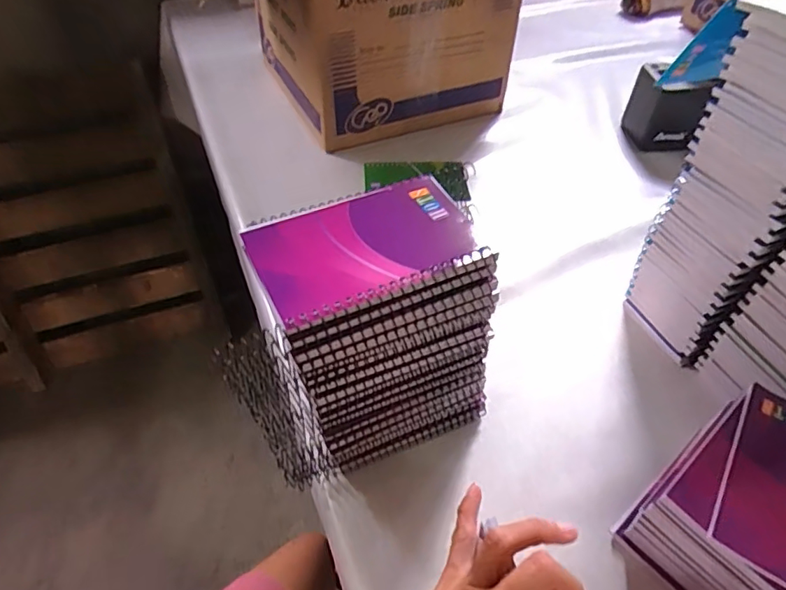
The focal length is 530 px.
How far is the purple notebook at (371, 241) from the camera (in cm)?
31.0
